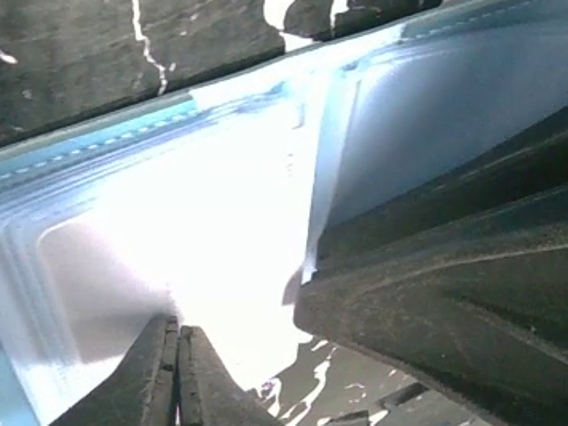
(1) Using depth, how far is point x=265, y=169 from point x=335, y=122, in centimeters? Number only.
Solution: 1.7
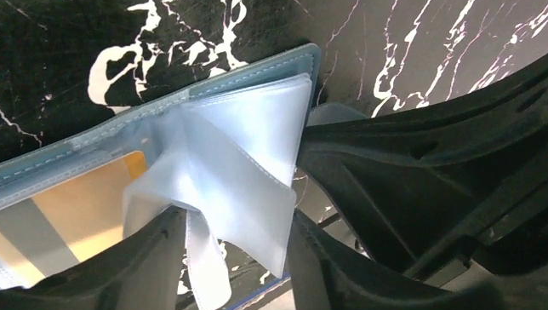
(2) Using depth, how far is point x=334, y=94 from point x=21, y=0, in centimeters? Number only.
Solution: 14.0
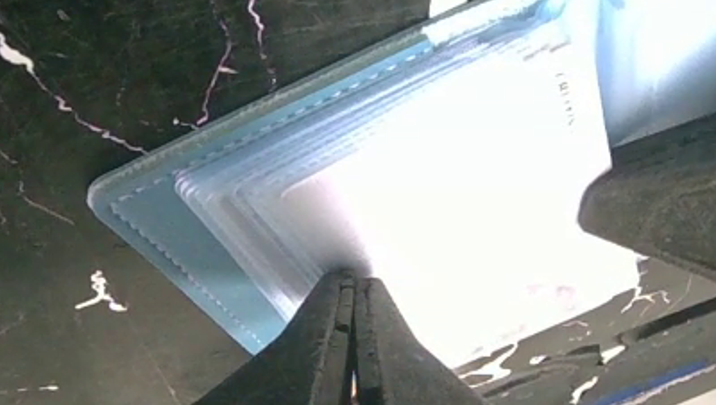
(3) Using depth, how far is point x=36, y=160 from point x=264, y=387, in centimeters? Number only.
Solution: 5.0
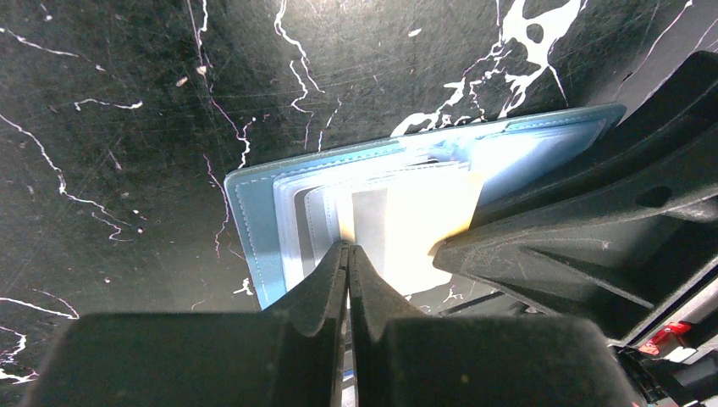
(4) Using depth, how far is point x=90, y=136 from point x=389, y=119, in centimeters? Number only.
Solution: 8.1
